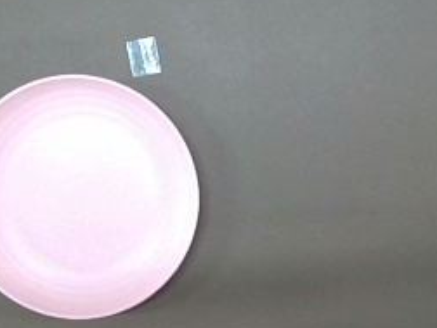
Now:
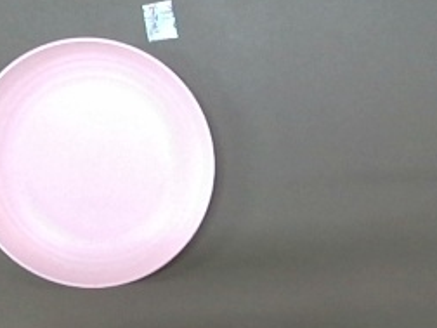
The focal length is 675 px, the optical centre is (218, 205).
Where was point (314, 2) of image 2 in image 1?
[293, 35]
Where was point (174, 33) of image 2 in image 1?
[157, 69]
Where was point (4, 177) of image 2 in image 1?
out of view
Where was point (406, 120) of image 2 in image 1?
[387, 148]
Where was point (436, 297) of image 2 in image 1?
[421, 322]
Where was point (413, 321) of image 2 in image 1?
out of view
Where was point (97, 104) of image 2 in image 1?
[84, 139]
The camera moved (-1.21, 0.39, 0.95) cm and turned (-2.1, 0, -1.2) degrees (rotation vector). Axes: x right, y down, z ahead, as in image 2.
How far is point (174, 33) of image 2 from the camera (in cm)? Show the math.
In image 1: (157, 69)
Lens distortion: small
Without the rotation = (157, 69) rotated by (2.1, 0, 1.2) degrees = (160, 42)
Disparity in x = 160 - 174 = -14 px
Pixels from centre = 160 - 218 = -58 px
Depth = (focal length · move right - pixels from centre · move ahead) / disparity = (675 · (-1.21) - (-58) · 0.95) / (-14) = (-816.75 - (-55.1)) / (-14) = -761.65 / (-14) = 54.4 cm
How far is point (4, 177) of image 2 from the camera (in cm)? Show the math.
In image 1: out of view, so can't triangulate
Estimated depth ≈ 54.2 cm
